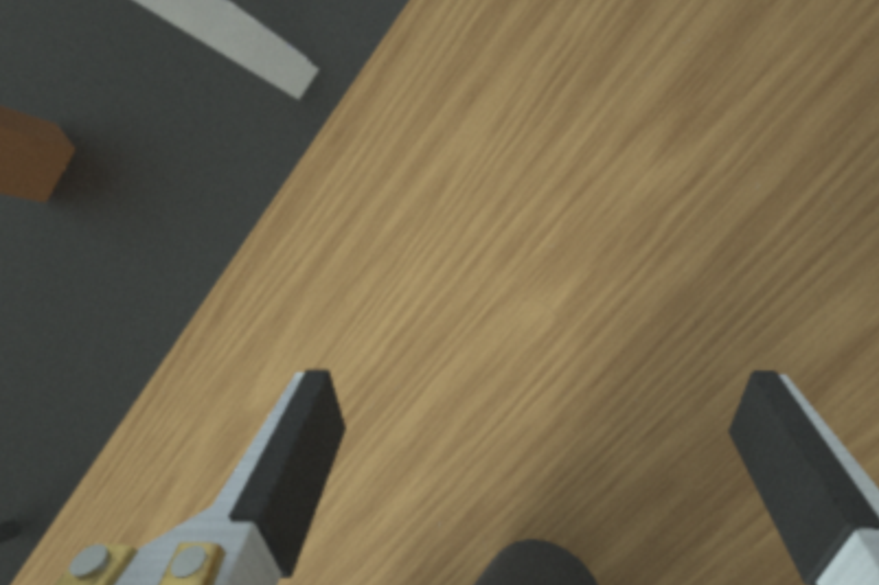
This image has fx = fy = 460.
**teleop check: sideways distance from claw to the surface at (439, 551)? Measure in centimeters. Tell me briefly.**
Maybe 3.0 centimetres left.

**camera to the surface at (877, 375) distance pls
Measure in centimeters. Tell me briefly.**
12.6 centimetres, roughly.

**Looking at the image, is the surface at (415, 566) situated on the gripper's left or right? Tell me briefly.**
For the surface at (415, 566), it's left.

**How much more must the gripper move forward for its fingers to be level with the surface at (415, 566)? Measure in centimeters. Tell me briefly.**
0.9 centimetres ahead.

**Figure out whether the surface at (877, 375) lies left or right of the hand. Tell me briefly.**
right

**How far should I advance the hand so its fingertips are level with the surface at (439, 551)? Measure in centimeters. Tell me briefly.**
Looks like 1.1 centimetres.

